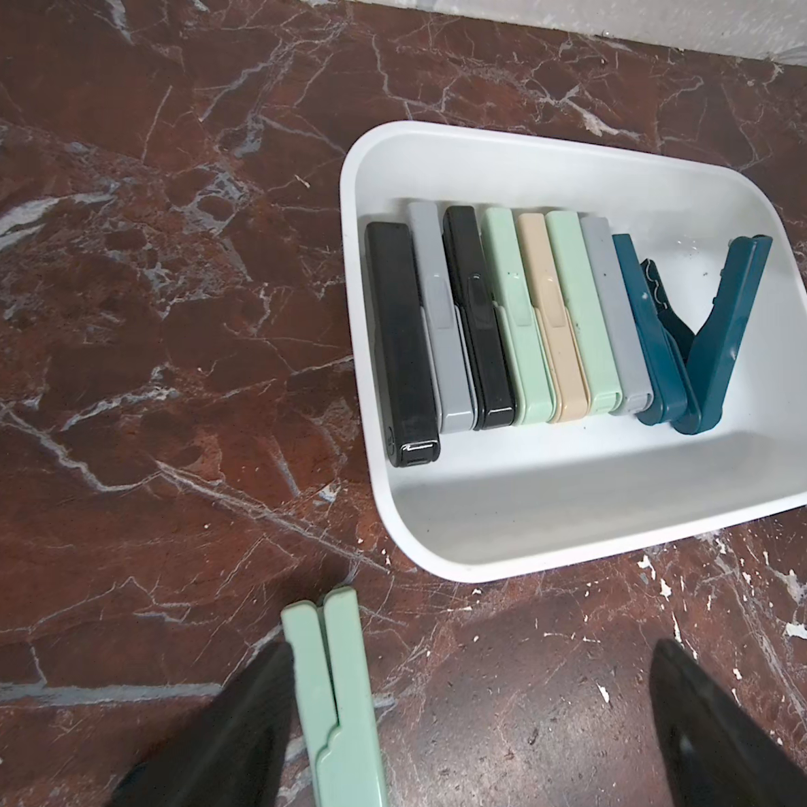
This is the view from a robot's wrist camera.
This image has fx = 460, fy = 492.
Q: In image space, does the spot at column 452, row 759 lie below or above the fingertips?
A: below
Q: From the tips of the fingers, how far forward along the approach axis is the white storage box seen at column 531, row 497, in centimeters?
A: 19.2
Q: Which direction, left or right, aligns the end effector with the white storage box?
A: right
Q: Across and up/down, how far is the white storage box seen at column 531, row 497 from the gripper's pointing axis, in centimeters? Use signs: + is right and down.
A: (4.1, 10.7)
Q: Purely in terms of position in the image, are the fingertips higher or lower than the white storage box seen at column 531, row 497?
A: lower
